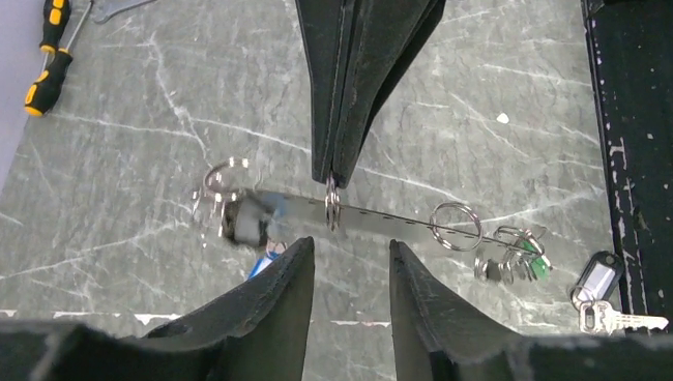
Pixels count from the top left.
How much distance separates the camera from the spot at (321, 276)?
39.0 cm
Would you say the spot at (159, 81) or the spot at (360, 260) is farther from the camera?
the spot at (159, 81)
Camera-to-spot at (630, 293) range?
29.2 cm
which of the spot at (345, 342) and the spot at (671, 259) does the camera see from farther away
the spot at (345, 342)
I want to know how far the spot at (308, 358) is from the camera.
36.9 cm
The spot at (308, 358) is how far from the spot at (321, 276)?
6.8 cm
